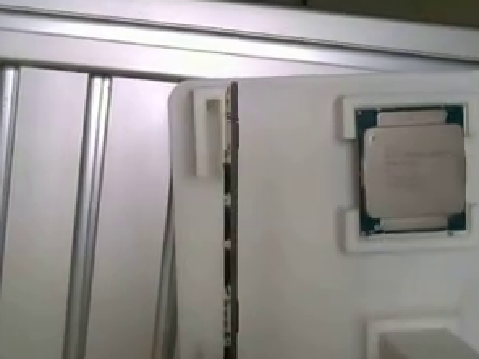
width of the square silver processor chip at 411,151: 43 mm
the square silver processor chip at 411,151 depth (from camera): 261 mm
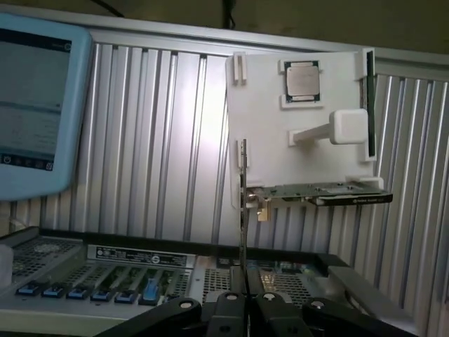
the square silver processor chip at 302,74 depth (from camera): 359 mm
